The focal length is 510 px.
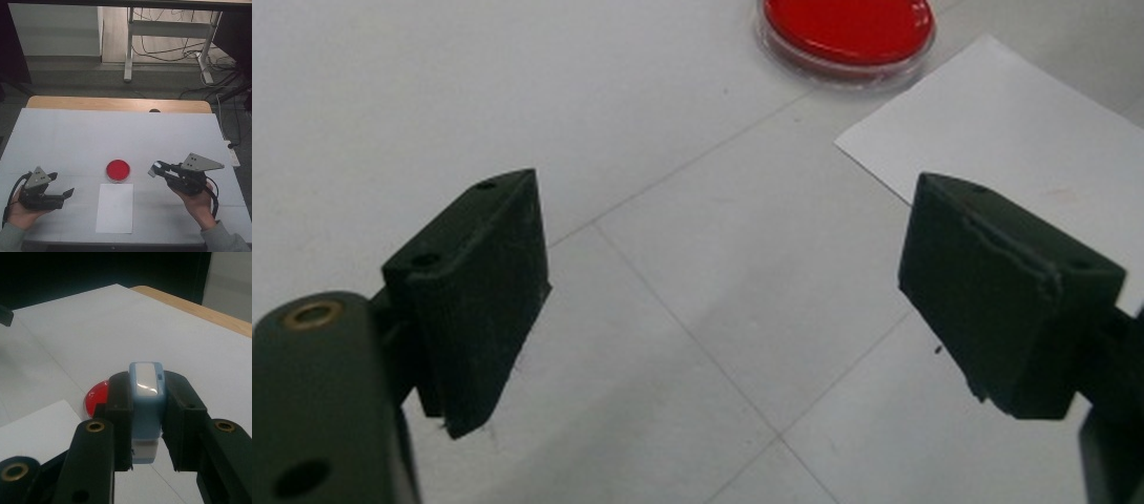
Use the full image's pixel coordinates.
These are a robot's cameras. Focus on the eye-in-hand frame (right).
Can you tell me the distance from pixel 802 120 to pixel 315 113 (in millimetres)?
193

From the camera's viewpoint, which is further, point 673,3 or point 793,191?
point 673,3

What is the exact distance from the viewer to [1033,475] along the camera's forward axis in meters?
0.142

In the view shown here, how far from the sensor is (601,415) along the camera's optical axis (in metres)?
0.143

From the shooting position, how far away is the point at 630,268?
16.9cm

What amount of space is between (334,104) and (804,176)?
0.617 ft

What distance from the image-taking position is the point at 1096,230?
0.615 ft

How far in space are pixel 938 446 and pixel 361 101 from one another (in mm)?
241

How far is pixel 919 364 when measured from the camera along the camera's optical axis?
157mm

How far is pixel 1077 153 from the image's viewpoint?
0.681 ft

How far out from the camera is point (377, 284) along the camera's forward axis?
0.160 m

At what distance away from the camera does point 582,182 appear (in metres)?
0.187

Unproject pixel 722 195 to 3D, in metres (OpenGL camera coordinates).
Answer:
(0.009, 0.021, -0.187)

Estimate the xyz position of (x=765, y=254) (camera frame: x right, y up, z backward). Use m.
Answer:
(0.023, -0.001, -0.175)

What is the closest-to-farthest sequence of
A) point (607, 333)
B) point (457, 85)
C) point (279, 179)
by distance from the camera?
point (607, 333), point (279, 179), point (457, 85)

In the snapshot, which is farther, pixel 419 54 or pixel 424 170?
pixel 419 54

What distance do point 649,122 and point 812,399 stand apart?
0.399ft
